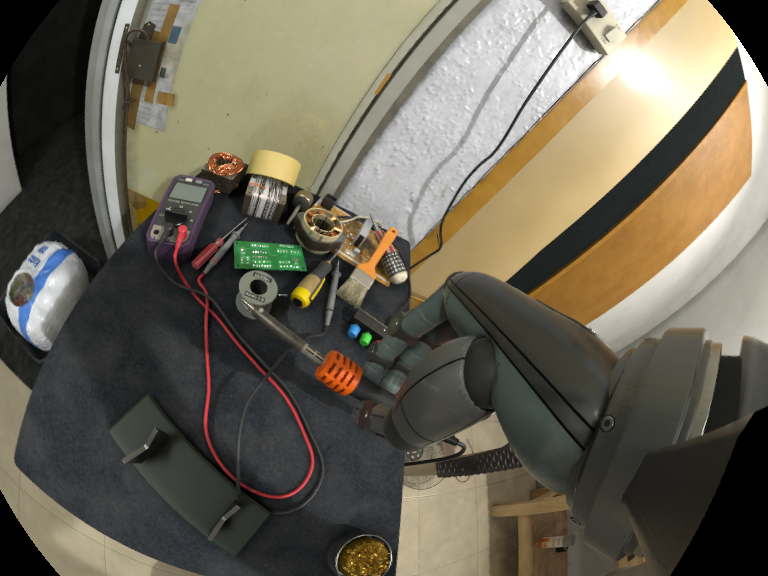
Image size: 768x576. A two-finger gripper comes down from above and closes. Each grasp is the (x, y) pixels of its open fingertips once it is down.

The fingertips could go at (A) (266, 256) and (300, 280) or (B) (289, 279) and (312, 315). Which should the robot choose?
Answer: B

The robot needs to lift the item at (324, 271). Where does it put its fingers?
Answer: [[297, 275], [325, 296]]

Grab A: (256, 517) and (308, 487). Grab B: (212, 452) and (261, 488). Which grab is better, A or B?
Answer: B

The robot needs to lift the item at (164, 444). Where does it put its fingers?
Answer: [[218, 454], [254, 487]]

